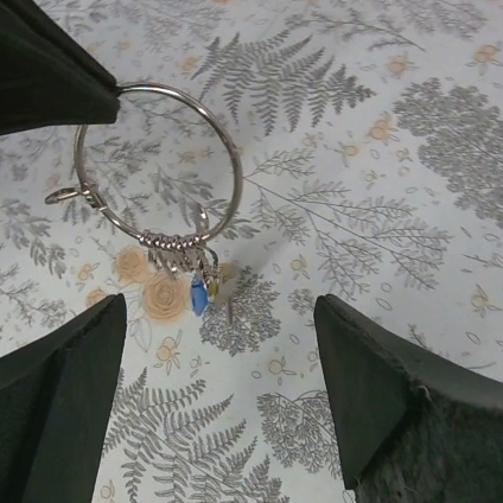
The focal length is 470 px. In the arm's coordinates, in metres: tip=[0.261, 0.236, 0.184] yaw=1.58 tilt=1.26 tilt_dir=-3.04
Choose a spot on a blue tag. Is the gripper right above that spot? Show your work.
Blue tag: at (199, 294)
Where the gripper would land: (298, 368)
Error right in the picture ≈ -0.057 m
Error up in the picture ≈ 0.045 m
Picture right, in the arm's axes = (cos(yaw), sin(yaw)) = (cos(1.58), sin(1.58)) = (-0.009, 1.000)
Picture up, in the arm's axes = (-sin(yaw), cos(yaw)) = (-1.000, -0.009)
Move = error right * picture right + error up * picture up = -0.057 * (-0.009, 1.000) + 0.045 * (-1.000, -0.009) = (-0.044, -0.057) m
New position = tip + move = (0.261, 0.236) + (-0.044, -0.057) = (0.217, 0.179) m
Distance to move = sqrt((-0.044)^2 + (-0.057)^2) = 0.072 m
Lined up (within 0.02 m)? 0.072 >= 0.02, so no
